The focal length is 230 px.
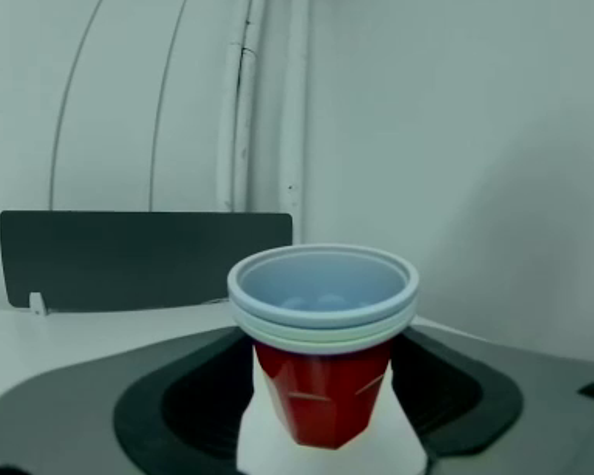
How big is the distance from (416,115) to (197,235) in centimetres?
72.3

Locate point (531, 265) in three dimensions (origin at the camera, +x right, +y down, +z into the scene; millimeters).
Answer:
(509, 76, 366)

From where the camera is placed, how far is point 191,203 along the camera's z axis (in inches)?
27.46

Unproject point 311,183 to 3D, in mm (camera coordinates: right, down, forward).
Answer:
(56, -214, 901)

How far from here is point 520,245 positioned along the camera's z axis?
38.6 centimetres

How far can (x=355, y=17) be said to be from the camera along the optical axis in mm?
760

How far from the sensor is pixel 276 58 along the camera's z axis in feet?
2.50

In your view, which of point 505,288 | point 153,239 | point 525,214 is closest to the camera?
point 525,214

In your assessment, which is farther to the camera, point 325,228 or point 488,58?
point 325,228

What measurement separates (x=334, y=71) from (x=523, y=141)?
84.3cm

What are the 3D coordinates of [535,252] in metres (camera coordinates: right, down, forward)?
(0.513, 0.048, 0.356)

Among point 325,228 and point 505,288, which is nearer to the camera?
point 505,288

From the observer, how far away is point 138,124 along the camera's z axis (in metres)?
0.59

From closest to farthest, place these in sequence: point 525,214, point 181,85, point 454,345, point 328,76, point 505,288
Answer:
point 454,345
point 525,214
point 505,288
point 181,85
point 328,76

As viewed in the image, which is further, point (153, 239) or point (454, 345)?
point (153, 239)

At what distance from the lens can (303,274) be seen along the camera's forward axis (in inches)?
4.06

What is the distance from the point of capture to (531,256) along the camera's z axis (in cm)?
36.5

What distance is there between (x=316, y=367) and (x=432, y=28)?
902 millimetres

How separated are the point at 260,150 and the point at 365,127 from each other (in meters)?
0.40

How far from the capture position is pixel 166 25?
558 millimetres

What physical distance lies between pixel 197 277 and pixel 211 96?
569 mm

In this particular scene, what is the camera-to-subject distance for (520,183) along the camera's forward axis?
1.222 ft

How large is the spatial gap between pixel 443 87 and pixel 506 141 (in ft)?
0.82
